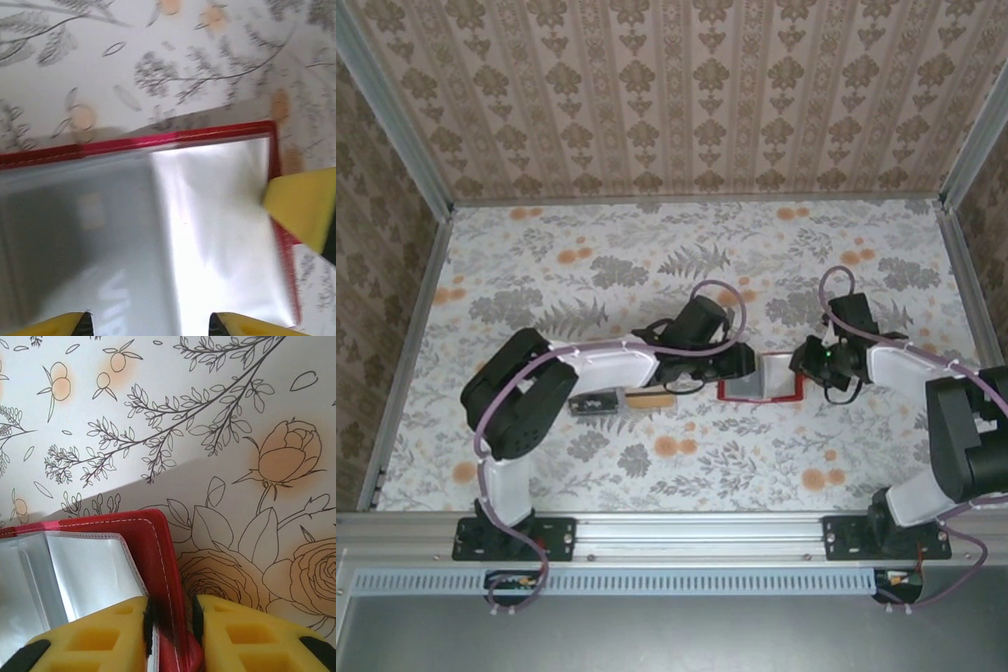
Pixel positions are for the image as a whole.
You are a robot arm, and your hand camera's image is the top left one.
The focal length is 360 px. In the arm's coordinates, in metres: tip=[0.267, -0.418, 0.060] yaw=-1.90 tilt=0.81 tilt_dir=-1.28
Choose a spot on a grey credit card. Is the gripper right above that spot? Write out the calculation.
Grey credit card: pixel (78, 253)
Where the gripper would land: (90, 302)
Error right in the picture ≈ -0.005 m
Error up in the picture ≈ 0.016 m
Picture right, in the arm's axes = (cos(yaw), sin(yaw)) = (cos(-1.90), sin(-1.90)) = (-0.323, -0.946)
Picture up, in the arm's axes = (-sin(yaw), cos(yaw)) = (0.946, -0.323)
Move = error right * picture right + error up * picture up = -0.005 * (-0.323, -0.946) + 0.016 * (0.946, -0.323) = (0.017, 0.000) m
Target = tip + move = (0.267, -0.418) + (0.017, 0.000) = (0.284, -0.418) m
Distance to move = sqrt(0.017^2 + 0.000^2) = 0.017 m
Lined up (within 0.02 m)? 0.017 < 0.02, so yes
